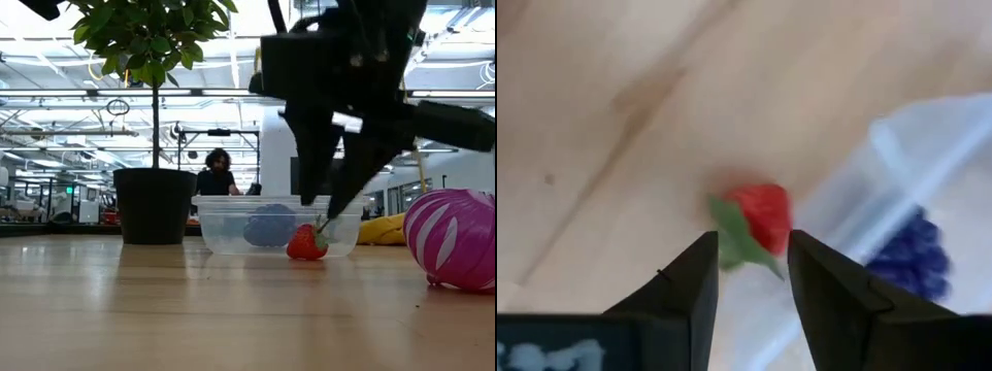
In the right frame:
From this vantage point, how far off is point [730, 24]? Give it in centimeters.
11.6 cm
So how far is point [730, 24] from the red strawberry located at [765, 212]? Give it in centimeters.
7.0 cm
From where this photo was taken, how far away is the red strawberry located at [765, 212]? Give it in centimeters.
13.1 cm
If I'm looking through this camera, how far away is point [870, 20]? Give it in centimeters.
14.4 cm
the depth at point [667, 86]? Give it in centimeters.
11.4 cm
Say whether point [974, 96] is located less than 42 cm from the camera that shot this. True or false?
true
